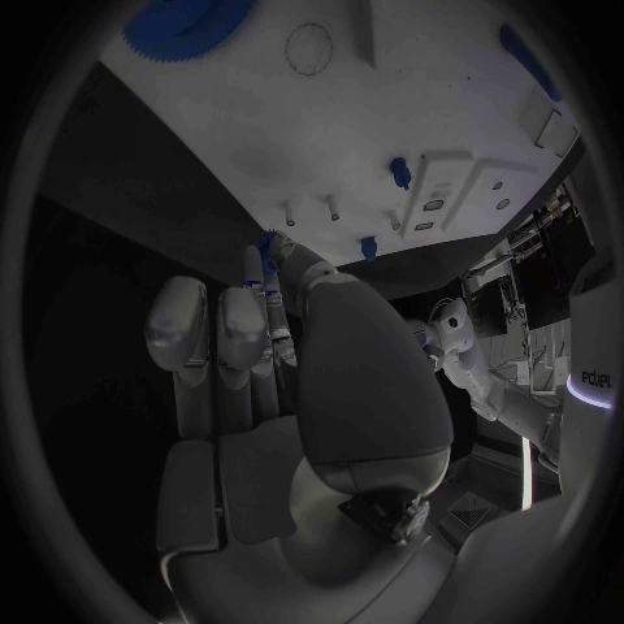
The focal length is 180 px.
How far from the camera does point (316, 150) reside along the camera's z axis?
0.10 metres

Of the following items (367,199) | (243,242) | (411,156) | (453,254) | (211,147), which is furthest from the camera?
(453,254)

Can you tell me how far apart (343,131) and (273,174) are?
0.06 meters

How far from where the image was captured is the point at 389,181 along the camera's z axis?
0.430ft

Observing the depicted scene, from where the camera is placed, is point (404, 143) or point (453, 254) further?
point (453, 254)

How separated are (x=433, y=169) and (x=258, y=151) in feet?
0.46

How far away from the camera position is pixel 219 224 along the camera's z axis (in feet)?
0.51

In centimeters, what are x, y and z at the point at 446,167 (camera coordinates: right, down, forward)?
(11.9, -9.8, 10.1)

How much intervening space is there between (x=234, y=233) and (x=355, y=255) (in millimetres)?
173

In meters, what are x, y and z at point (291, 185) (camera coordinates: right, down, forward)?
(-0.012, -0.081, 0.127)

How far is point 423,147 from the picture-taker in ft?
0.32

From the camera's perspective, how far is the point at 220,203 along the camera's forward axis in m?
0.13

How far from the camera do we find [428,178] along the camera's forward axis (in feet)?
0.38

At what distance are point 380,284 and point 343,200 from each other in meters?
0.29

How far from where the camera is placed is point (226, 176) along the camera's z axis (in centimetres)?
10.6

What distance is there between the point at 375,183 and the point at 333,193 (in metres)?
0.04

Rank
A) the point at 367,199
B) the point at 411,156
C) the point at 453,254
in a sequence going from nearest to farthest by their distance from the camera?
the point at 411,156 < the point at 367,199 < the point at 453,254

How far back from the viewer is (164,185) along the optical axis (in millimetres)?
97

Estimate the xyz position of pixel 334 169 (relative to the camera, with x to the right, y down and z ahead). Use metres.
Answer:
(0.021, -0.088, 0.119)

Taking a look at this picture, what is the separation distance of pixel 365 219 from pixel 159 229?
0.22 metres

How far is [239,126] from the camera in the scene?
0.255 feet

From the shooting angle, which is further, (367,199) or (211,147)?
(367,199)

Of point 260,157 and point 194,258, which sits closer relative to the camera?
point 260,157
